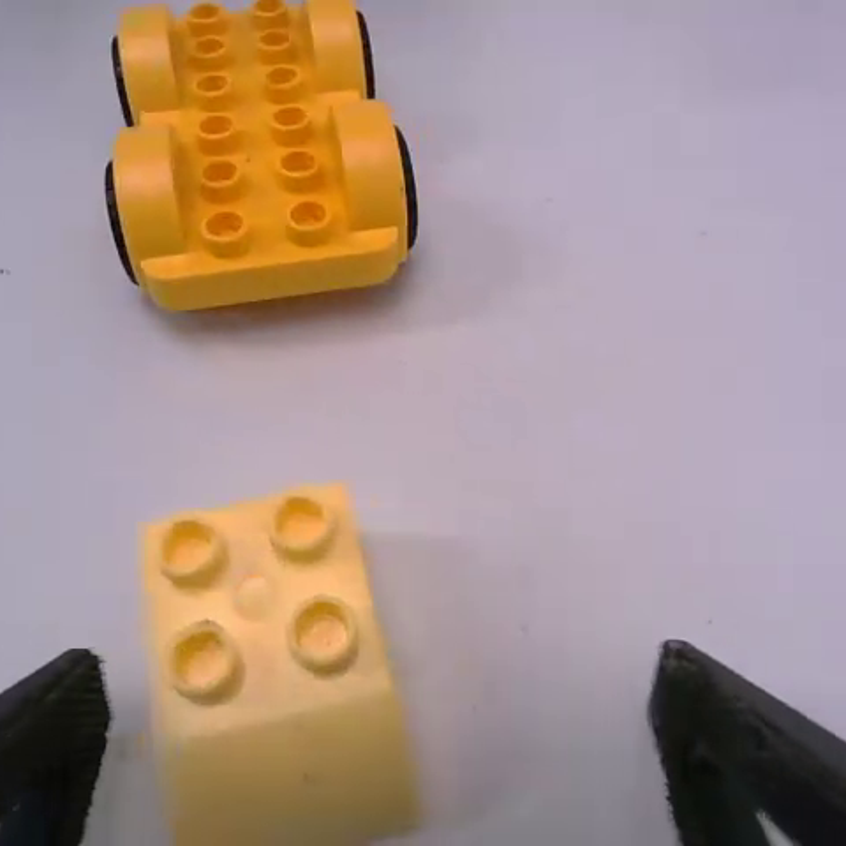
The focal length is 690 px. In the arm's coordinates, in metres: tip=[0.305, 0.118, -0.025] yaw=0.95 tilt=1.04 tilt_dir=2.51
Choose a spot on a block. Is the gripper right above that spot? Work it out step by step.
Block: at (268, 661)
Going straight down, the gripper lands at: (377, 684)
Error right in the image ≈ -0.013 m
Error up in the image ≈ 0.002 m
Image right, in the arm's axes = (cos(yaw), sin(yaw)) = (cos(0.95), sin(0.95)) = (0.582, 0.813)
Image up, in the arm's axes = (-sin(yaw), cos(yaw)) = (-0.813, 0.582)
Move = error right × image right + error up × image up = -0.013 × (0.582, 0.813) + 0.002 × (-0.813, 0.582) = (-0.009, -0.009) m
New position = tip + move = (0.305, 0.118) + (-0.009, -0.009) = (0.296, 0.109) m
Distance to move = √((-0.009)² + (-0.009)²) = 0.013 m
Lined up (within 0.02 m)? 0.013 < 0.02, so yes
